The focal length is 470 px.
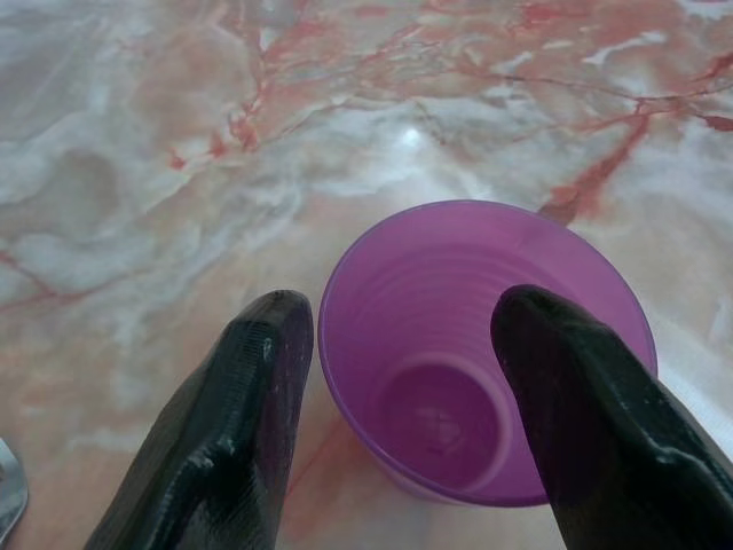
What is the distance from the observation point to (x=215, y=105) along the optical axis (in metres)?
0.29

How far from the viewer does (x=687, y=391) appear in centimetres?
18.6

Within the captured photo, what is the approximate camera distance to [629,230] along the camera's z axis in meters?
0.23

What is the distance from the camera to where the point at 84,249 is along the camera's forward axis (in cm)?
23.0

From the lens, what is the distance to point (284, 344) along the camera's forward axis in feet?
0.25

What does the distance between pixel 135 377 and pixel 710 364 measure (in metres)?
0.24

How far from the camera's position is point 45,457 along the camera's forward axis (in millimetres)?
176

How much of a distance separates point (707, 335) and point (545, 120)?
0.489 ft

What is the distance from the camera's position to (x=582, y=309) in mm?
88

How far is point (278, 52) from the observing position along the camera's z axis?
0.32 m

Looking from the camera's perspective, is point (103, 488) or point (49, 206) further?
point (49, 206)

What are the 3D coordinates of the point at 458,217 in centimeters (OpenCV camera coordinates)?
(2.5, -1.7, 13.0)

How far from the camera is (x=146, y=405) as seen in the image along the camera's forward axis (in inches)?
7.32

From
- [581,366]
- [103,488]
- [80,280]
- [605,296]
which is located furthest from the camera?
[80,280]

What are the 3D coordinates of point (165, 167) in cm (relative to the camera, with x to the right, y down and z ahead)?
(-11.5, -6.3, 26.1)

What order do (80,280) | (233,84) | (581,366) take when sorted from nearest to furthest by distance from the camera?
(581,366) → (80,280) → (233,84)

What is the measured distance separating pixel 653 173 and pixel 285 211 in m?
0.20

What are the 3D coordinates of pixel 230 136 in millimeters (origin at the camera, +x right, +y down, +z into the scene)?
(-82, -84, 274)

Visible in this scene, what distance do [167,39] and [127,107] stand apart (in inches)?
3.14

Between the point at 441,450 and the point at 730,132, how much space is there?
25.9 cm

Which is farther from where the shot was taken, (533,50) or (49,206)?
(533,50)

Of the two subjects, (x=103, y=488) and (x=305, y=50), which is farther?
(x=305, y=50)

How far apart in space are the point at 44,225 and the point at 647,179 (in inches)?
12.71
